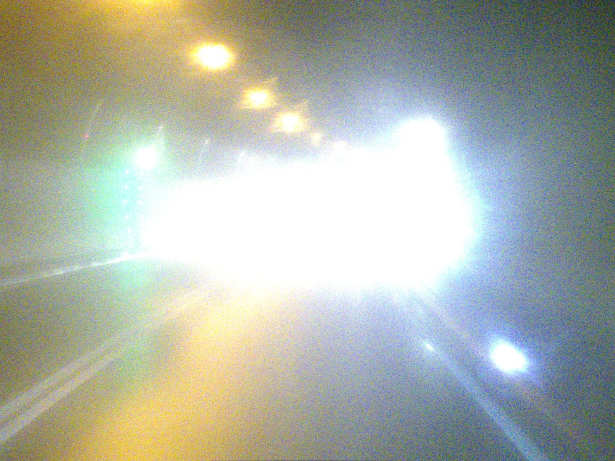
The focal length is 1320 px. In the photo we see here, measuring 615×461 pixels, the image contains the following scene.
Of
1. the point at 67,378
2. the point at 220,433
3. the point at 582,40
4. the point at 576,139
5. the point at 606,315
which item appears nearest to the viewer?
the point at 220,433

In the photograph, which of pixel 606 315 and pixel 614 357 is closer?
pixel 614 357

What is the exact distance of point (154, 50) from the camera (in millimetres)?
29516

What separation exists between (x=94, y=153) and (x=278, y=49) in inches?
382

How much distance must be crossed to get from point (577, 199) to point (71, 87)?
1925cm

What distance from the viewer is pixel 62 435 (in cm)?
899

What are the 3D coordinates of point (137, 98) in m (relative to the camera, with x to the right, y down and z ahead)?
(-5.12, -3.97, 39.66)

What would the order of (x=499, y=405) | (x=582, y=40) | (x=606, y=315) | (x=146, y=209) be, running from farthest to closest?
1. (x=146, y=209)
2. (x=582, y=40)
3. (x=606, y=315)
4. (x=499, y=405)

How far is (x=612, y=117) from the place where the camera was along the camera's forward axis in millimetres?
14376

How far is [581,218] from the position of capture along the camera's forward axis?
1611 centimetres

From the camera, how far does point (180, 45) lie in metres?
29.0

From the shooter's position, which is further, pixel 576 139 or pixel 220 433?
pixel 576 139

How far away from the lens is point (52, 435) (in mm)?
8973

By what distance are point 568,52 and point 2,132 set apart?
1567cm

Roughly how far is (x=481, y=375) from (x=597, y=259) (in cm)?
362

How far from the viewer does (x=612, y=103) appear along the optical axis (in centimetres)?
1440

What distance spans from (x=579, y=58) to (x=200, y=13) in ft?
32.3

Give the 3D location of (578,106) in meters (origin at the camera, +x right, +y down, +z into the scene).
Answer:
(3.31, -1.50, 16.08)

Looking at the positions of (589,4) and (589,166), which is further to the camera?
(589,166)

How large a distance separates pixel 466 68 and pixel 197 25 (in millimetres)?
5642

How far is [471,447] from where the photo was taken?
8526 mm

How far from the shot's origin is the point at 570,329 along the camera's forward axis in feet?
48.9

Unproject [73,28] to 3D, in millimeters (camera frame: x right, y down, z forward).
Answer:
(-4549, -3906, 25564)
